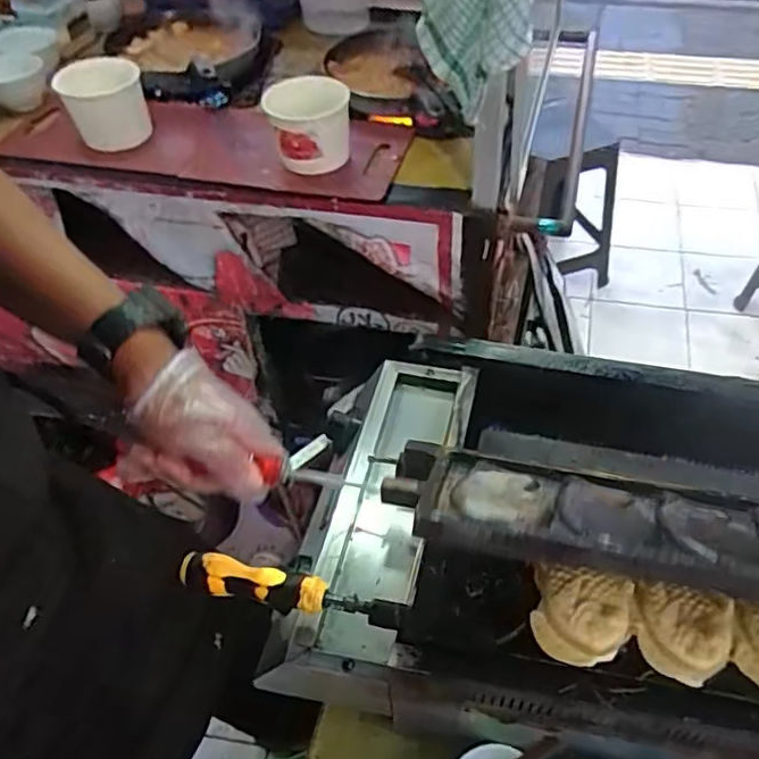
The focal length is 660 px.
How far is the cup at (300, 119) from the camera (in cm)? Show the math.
Edges: (305, 75), (305, 177)
True span ≈ 13.0 cm
Span in pixels = 177 − 75 = 102 px
Depth = focal length × true span ÷ span in pixels = 660 × 13.0 ÷ 102 = 84.1 cm
